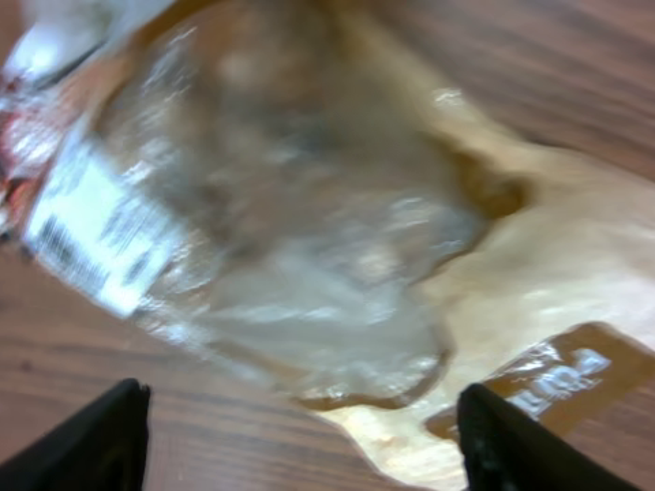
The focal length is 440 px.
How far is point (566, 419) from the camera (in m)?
0.146
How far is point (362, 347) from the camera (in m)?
0.132
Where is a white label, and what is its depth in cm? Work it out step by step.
Pixel: (103, 233)
Edges: (45, 188), (161, 268)
Size in pixels = sqrt((161 - 45)^2 + (268 - 188)^2) = 141 px
True size ≈ 3.8 cm
Depth = focal length * true size / size in pixels = 440 * 3.8 / 141 = 11.9 cm
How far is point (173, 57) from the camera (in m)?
0.091
